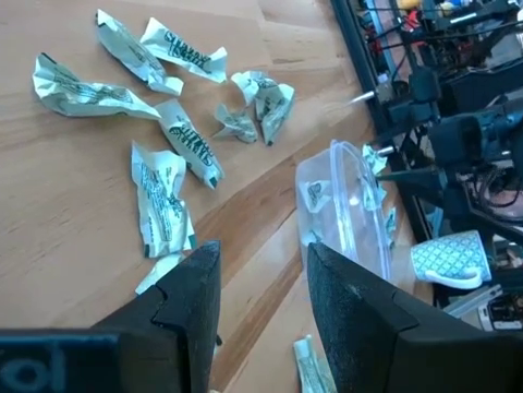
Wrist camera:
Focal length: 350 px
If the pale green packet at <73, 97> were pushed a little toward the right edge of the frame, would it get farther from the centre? no
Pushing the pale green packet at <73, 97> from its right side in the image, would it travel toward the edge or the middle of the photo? the edge
